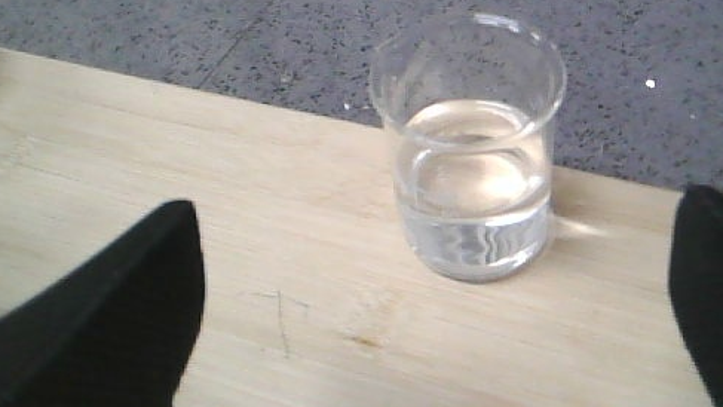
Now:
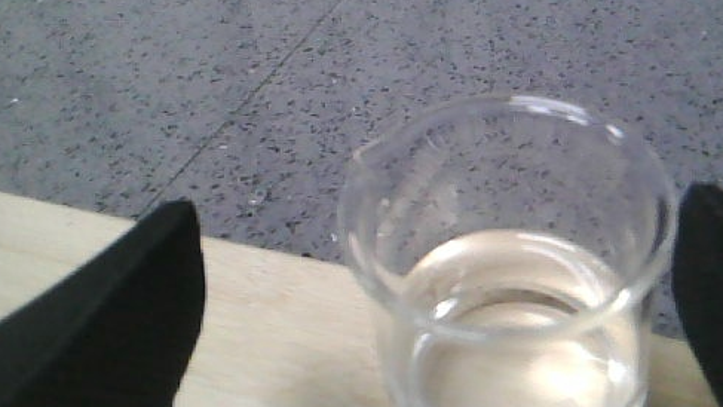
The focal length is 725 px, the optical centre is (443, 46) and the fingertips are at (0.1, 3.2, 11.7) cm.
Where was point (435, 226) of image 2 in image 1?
[422, 100]
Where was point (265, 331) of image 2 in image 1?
[306, 163]
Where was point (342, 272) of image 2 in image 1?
[357, 127]
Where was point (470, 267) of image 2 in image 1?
[447, 121]
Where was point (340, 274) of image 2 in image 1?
[356, 128]
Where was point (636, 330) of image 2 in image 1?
[541, 150]
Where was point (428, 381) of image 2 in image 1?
[422, 177]
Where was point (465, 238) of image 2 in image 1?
[445, 103]
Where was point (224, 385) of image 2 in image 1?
[283, 194]
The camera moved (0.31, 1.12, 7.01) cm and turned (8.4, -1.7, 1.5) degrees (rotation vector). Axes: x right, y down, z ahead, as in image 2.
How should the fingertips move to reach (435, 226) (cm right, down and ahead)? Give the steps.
In image 1: (422, 100)
Lens distortion: small
With the camera's turn undone = (422, 100) rotated by (-8.4, 1.7, -1.5) degrees = (446, 209)
Shift in y = 209 - 226 = -17 px
Pixels from centre = 209 - 46 = 163 px
Depth = (focal length × move down - pixels from centre × move ahead) / shift = (725 × 1.12 - 163 × 7.01) / (-17) = (812 - 1142.63) / (-17) = -330.63 / (-17) = 19.4 cm
Right of the camera = (x - centre x) × depth / focal length = (435 - 443) × 19.4 / 725 = -0.2 cm
Down from the camera = (y - centre y) × depth / focal length = (226 - 46) × 19.4 / 725 = 4.8 cm
Offset = (right, down, depth) - fingertips = (-0.2, 4.8, 19.4) - (0.1, 3.2, 11.7) = (-0.3, 1.6, 7.7) cm
If I closed now, would that point be between the fingertips? no
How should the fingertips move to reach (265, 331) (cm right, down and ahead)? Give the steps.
In image 1: (306, 163)
Lens distortion: small
With the camera's turn undone = (306, 163) rotated by (-8.4, 1.7, -1.5) degrees = (328, 278)
Shift in x = 328 - 265 = 63 px
Pixels from centre = 328 - 443 = -115 px
Depth = (focal length × move right - pixels from centre × move ahead) / shift = (725 × 0.31 - (-115) × 7.01) / 63 = (224.75 - (-806.15)) / 63 = 1030.9 / 63 = 16.4 cm
Right of the camera = (x - centre x) × depth / focal length = (265 - 443) × 16.4 / 725 = -4.0 cm
Down from the camera = (y - centre y) × depth / focal length = (331 - 46) × 16.4 / 725 = 6.4 cm
Offset = (right, down, depth) - fingertips = (-4.0, 6.4, 16.4) - (0.1, 3.2, 11.7) = (-4.1, 3.2, 4.7) cm
If I closed now, would that point be between the fingertips? no
